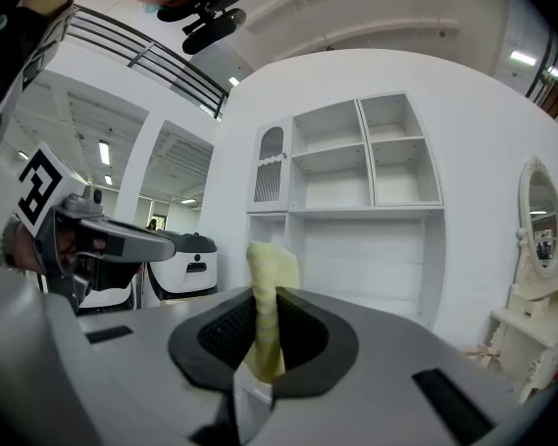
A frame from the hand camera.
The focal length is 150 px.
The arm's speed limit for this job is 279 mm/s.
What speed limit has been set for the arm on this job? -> The arm's speed limit is 279 mm/s.
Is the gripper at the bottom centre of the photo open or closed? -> The gripper is closed on the item between its jaws.
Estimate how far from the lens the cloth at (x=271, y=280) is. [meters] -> around 0.10 metres
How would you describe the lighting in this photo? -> Bright indoor lighting
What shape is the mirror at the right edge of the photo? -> The mirror is oval.
